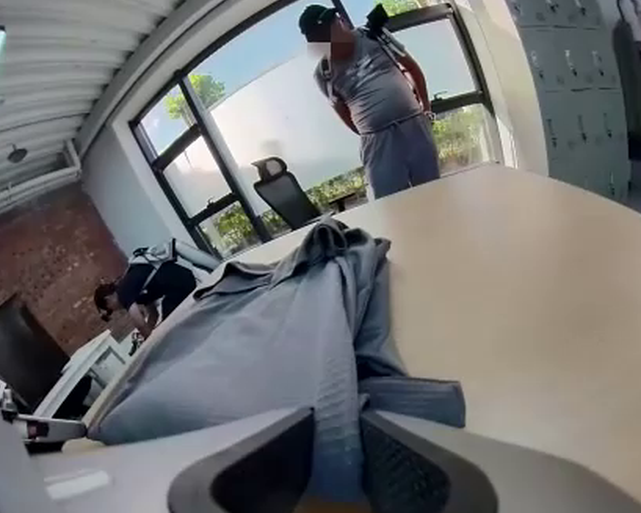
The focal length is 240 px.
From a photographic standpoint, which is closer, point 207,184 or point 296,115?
point 296,115

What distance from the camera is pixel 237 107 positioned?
2.206 meters

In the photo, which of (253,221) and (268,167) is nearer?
(268,167)

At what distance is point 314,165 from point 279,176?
0.622 meters

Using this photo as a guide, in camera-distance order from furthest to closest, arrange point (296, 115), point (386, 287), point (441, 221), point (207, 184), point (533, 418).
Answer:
1. point (207, 184)
2. point (296, 115)
3. point (441, 221)
4. point (386, 287)
5. point (533, 418)

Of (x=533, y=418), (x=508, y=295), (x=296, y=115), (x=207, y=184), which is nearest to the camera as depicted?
(x=533, y=418)

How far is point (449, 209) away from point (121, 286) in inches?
76.66

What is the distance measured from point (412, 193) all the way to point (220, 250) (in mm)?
2847

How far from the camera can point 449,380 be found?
0.127 meters

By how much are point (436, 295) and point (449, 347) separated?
2.70 inches

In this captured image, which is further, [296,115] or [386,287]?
[296,115]

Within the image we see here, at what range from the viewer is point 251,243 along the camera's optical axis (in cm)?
284.2

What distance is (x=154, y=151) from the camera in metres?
2.544

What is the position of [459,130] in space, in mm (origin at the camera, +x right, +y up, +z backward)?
(1277, 1231, -1932)

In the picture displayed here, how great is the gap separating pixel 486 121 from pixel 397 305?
2.494m

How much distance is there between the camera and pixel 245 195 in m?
2.561

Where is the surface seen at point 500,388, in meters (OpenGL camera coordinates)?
(0.112, -0.079, -0.108)

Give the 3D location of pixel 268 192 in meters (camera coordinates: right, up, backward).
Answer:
(-0.366, 0.459, -1.670)

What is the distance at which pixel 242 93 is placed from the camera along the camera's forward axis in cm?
213.7

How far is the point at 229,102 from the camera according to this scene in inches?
86.41

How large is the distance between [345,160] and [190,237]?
6.817 feet

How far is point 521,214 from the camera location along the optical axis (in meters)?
0.276

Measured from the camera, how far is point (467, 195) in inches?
16.75
